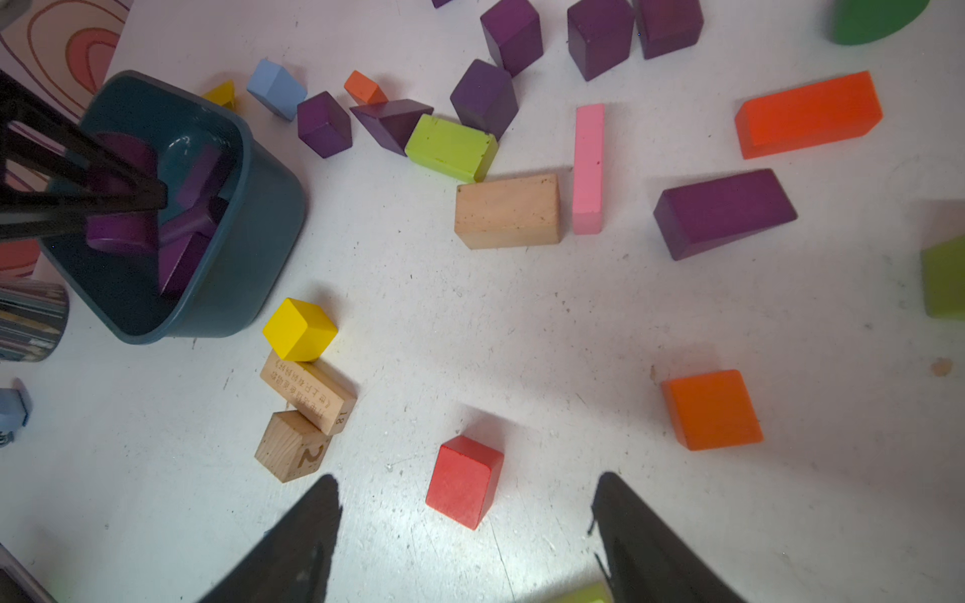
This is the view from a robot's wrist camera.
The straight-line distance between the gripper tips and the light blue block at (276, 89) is 34 centimetres.
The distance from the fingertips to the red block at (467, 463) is 9 centimetres.
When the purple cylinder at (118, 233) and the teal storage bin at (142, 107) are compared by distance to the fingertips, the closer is the purple cylinder.
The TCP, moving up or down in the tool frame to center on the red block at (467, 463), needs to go 6 centimetres down.
